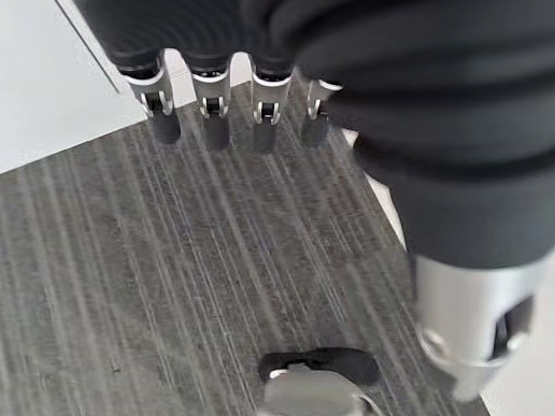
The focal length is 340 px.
**What's the as-the-crow-flies distance from the surface at 101,230 to the surface at 344,292? Use cm.**
46.2 cm

**The surface at 406,358 — depth? Use cm.**
54.4 cm

**depth from camera for the surface at 18,414
Use cm.**
54.1 cm

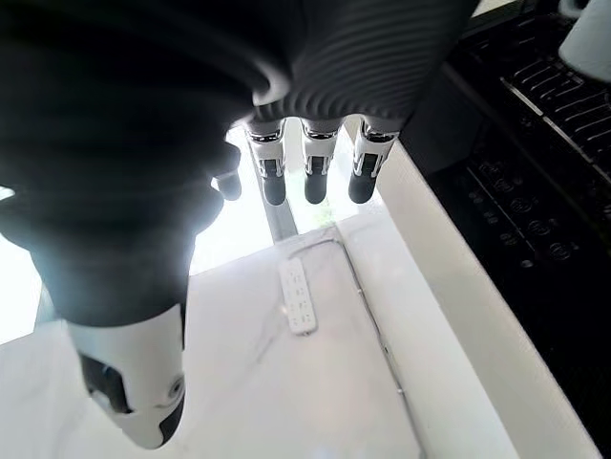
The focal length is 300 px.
**What's the as-the-crow-flies distance from the surface at 472,281 to the surface at 465,255? Use cm.**
1.9 cm

**The surface at 381,56 — depth? Use cm.**
6.6 cm

**depth from camera for the surface at 465,255
Use cm.**
21.9 cm

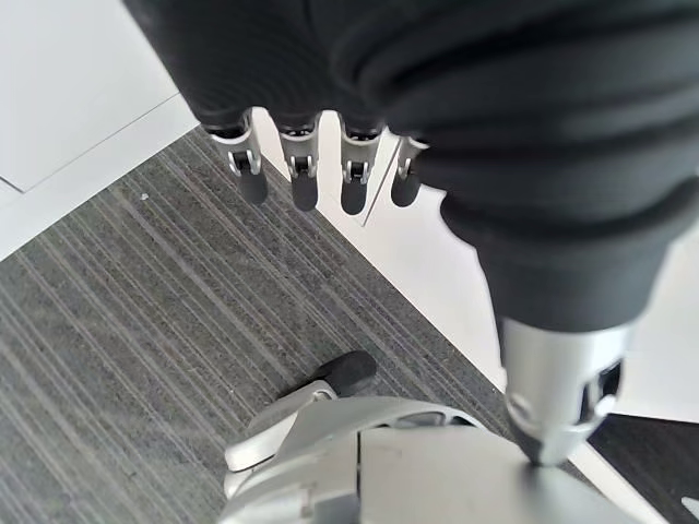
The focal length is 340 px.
**What's the as-the-crow-flies distance from the surface at 544,378 to the surface at 680,467? Use cm.**
46.5 cm

**The surface at 544,378 — depth? Use cm.**
7.8 cm

**depth from camera for the surface at 653,260
Use cm.**
5.7 cm

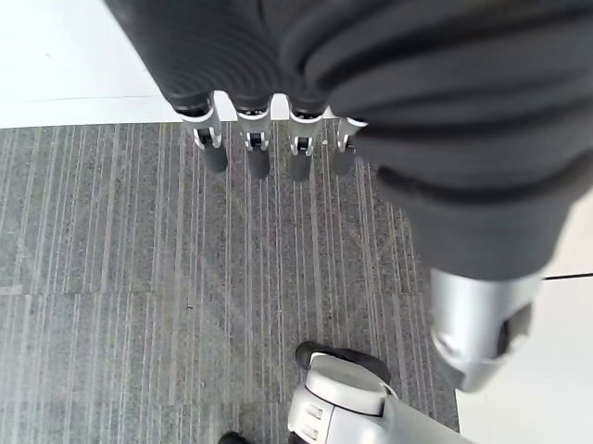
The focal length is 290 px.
**What's the as-the-crow-flies distance from the surface at 207,227 to the surface at 181,382? Use cm.**
32.7 cm

**The surface at 311,232 — depth? Use cm.**
65.3 cm

**depth from camera for the surface at 207,227
Use cm.**
65.6 cm

